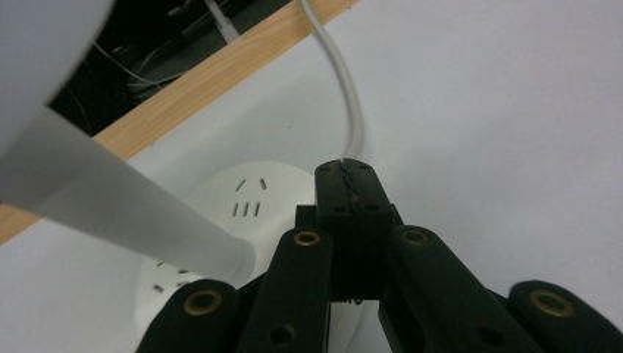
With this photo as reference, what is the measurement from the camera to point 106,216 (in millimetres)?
87

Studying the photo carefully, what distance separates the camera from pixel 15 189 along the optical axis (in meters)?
0.07

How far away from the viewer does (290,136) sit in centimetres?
21.8

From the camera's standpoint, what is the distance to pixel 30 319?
0.22 meters

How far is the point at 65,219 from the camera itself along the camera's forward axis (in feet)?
0.27

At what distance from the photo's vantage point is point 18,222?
0.28 metres

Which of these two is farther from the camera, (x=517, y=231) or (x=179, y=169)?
(x=179, y=169)

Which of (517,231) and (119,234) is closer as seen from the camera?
(119,234)

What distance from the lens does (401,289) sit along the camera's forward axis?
0.07 meters

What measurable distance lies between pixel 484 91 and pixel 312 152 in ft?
0.35

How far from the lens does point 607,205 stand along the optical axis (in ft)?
0.45

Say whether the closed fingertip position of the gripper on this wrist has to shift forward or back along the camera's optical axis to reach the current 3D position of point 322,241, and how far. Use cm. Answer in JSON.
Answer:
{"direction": "back", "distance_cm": 4.3}

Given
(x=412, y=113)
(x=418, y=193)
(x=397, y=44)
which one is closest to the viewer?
(x=418, y=193)

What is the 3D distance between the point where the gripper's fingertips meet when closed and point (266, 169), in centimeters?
6.8

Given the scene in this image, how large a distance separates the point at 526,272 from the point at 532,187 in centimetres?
4.1

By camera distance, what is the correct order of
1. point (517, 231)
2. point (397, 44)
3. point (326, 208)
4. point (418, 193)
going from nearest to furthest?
point (326, 208) < point (517, 231) < point (418, 193) < point (397, 44)

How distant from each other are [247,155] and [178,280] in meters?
0.10

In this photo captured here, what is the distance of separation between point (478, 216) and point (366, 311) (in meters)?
0.07

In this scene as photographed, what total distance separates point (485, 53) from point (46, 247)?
34.6 cm

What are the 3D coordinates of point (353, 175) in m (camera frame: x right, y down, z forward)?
(0.012, 0.000, 0.096)

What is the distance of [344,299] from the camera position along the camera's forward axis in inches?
3.15

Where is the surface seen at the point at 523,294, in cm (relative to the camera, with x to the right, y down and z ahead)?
(3.8, 2.1, 5.7)

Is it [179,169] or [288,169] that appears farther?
[179,169]

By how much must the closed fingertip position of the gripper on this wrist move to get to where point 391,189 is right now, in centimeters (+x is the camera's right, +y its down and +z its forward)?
(3.4, -0.1, 6.2)

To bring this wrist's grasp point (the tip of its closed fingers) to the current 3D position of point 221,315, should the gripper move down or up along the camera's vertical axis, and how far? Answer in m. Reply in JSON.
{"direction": "down", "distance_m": 0.016}

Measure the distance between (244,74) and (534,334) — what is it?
11.48 inches

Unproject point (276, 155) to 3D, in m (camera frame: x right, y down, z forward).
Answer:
(-0.023, -0.014, 0.214)
